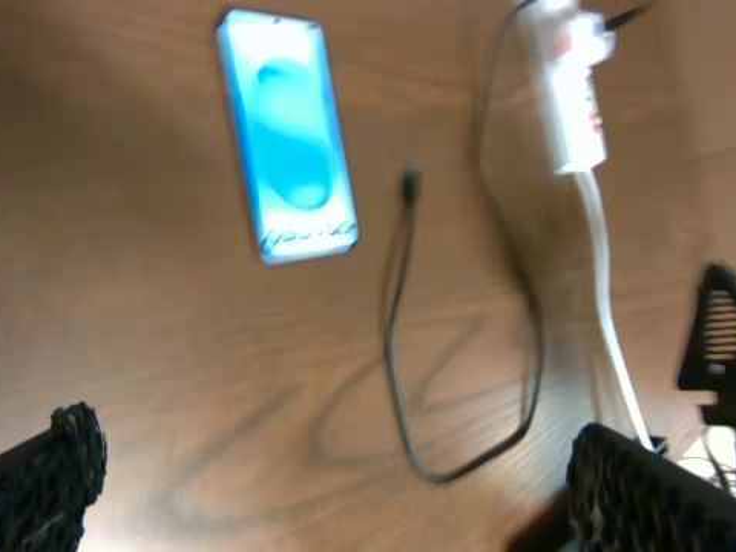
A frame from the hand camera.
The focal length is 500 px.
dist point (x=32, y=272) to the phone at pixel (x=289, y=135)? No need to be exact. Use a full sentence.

A string stretched from point (x=32, y=272) to the phone at pixel (x=289, y=135) would measure 0.17 meters.

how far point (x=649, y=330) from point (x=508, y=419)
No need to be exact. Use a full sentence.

A straight line from point (x=649, y=330) to point (x=508, y=419) would be 0.31 meters long.

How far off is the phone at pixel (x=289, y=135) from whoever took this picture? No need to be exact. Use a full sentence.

The z-distance from the camera to the phone at pixel (x=289, y=135) is 0.32 meters.

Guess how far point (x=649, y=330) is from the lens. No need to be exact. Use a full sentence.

The camera sees point (x=649, y=330) at a depth of 0.64 meters.

